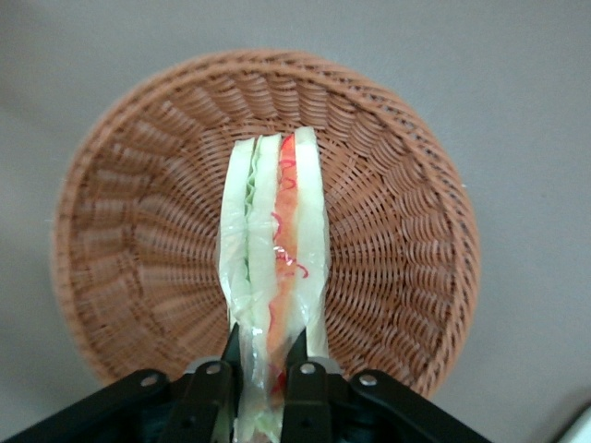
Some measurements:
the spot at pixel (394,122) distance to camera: 216 mm
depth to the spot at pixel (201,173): 276 mm
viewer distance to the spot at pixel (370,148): 250 mm
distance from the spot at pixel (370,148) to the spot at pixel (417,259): 89 mm
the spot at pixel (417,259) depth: 263 mm
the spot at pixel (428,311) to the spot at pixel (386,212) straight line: 77 mm
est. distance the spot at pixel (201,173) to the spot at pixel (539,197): 261 mm
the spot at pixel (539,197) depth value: 274 mm
